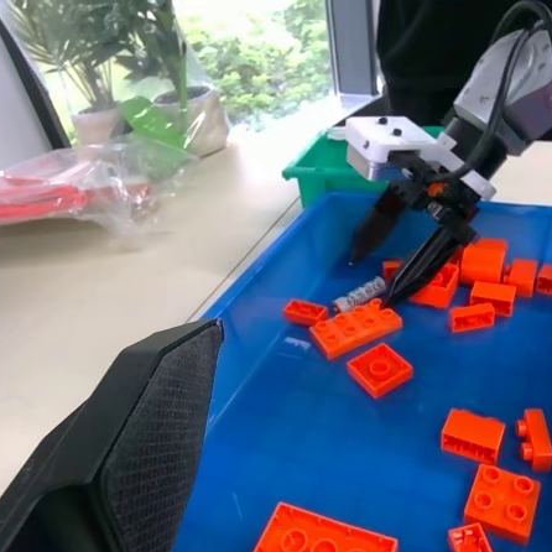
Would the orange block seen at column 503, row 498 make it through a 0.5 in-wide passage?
no
